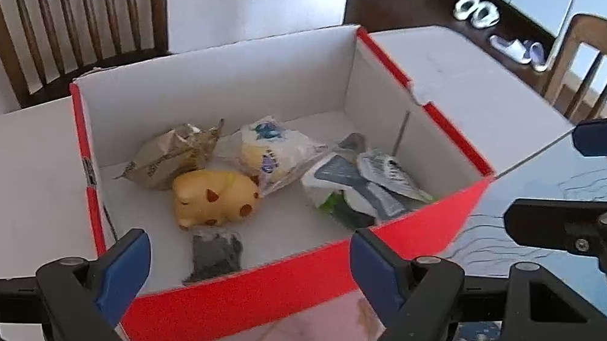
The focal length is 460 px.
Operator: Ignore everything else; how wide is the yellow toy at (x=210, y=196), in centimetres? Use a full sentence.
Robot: The real width of the yellow toy at (x=210, y=196) is roughly 4.5 centimetres.
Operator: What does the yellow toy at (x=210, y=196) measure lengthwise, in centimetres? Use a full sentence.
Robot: Taking its longest dimension, the yellow toy at (x=210, y=196) measures about 6.9 centimetres.
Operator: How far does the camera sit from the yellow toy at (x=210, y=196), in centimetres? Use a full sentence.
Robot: The distance between the lens and the yellow toy at (x=210, y=196) is 35.5 centimetres.
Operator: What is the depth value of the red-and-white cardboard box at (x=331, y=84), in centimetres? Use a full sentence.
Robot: From the lens, the red-and-white cardboard box at (x=331, y=84) is about 46.8 centimetres away.
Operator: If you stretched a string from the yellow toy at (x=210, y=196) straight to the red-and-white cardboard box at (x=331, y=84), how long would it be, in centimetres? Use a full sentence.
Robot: Measured in 3D, the distance from the yellow toy at (x=210, y=196) to the red-and-white cardboard box at (x=331, y=84) is 19.0 centimetres.
